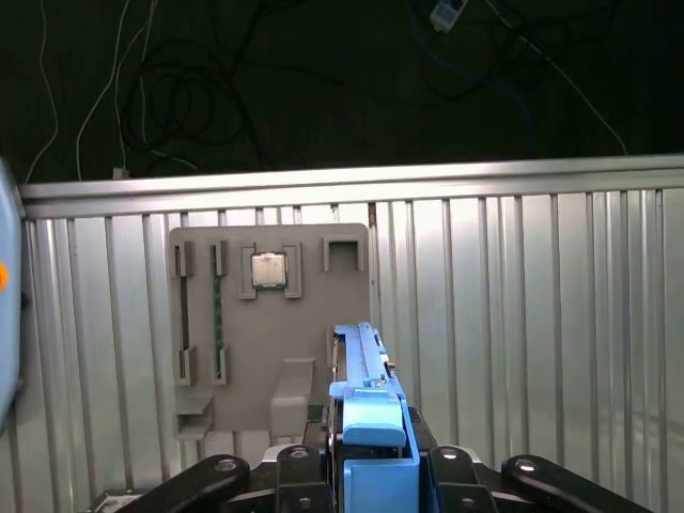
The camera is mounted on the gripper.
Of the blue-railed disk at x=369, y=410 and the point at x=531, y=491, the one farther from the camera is the blue-railed disk at x=369, y=410.
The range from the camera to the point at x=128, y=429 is 450 millimetres.
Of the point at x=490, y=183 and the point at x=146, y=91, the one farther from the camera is the point at x=146, y=91.
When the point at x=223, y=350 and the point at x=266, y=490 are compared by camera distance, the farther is the point at x=223, y=350.
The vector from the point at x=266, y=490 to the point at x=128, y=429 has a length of 422 millimetres.
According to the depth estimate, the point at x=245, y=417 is 449 millimetres from the camera.
